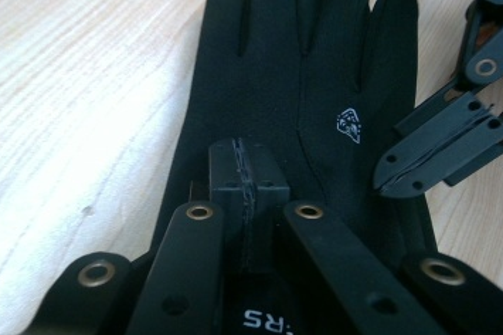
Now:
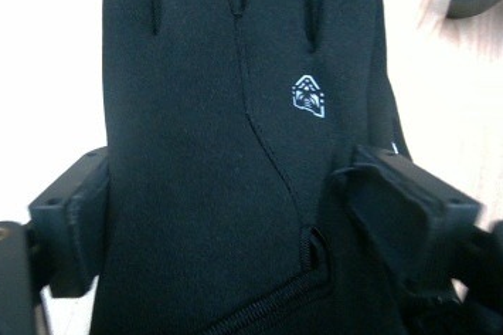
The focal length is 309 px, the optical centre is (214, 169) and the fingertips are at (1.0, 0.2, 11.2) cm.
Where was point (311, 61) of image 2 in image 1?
[356, 99]
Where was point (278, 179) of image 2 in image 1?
[314, 180]
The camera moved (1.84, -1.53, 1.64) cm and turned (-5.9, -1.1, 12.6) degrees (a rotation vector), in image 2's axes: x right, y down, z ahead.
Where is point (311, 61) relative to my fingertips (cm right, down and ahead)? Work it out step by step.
In image 1: (356, 99)
Lens distortion: small
Without the rotation = (356, 99) rotated by (5.9, 1.1, -12.6) degrees = (345, 32)
Parallax in x = 345 - 311 = 34 px
Pixels from centre = 345 - 214 = 131 px
Depth = (focal length * move right - pixels from centre * move ahead) / parallax = (309 * 1.84 - 131 * 1.64) / 34 = (568.56 - 214.84) / 34 = 353.72 / 34 = 10.4 cm
Right of the camera = (x - centre x) * depth / focal length = (311 - 214) * 10.4 / 309 = 3.3 cm
Down from the camera = (y - centre y) * depth / focal length = (61 - 169) * 10.4 / 309 = -3.6 cm
Offset = (right, down, depth) - fingertips = (3.3, -3.6, 10.4) - (1.0, 0.2, 11.2) = (2.3, -3.8, -0.8) cm
Would the fingertips close on that exact spot? no
